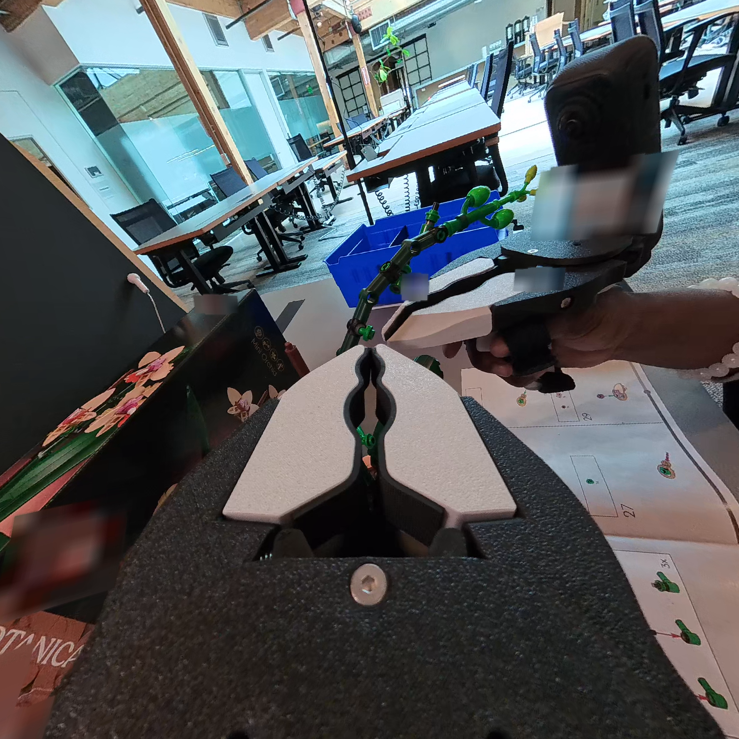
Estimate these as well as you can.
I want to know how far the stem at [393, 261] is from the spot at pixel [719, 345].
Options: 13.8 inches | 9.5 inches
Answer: 9.5 inches
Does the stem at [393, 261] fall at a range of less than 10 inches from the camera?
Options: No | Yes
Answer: Yes
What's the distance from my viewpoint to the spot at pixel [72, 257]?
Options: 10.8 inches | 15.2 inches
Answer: 10.8 inches
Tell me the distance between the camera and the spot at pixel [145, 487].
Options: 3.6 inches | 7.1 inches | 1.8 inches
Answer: 7.1 inches
